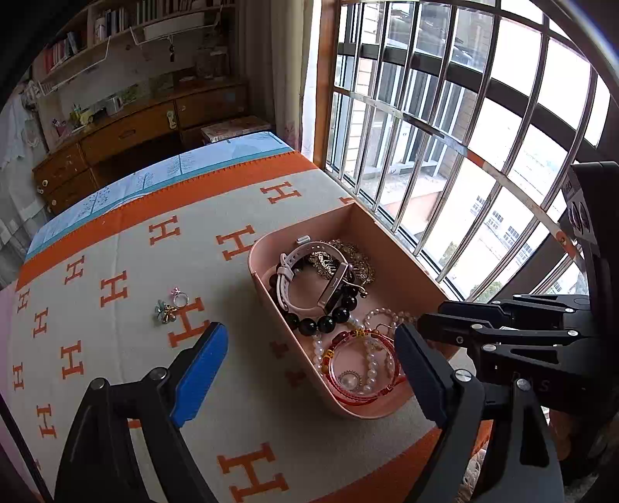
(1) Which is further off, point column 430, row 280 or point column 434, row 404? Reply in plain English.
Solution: Point column 430, row 280 is the farther one.
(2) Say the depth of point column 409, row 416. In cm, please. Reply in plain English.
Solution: I'd say 15.6 centimeters.
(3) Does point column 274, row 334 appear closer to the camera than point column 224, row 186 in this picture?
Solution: Yes.
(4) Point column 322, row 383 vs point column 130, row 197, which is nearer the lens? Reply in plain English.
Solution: Point column 322, row 383, it seems.
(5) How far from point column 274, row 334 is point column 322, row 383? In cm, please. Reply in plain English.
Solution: Just about 7.9 centimeters.
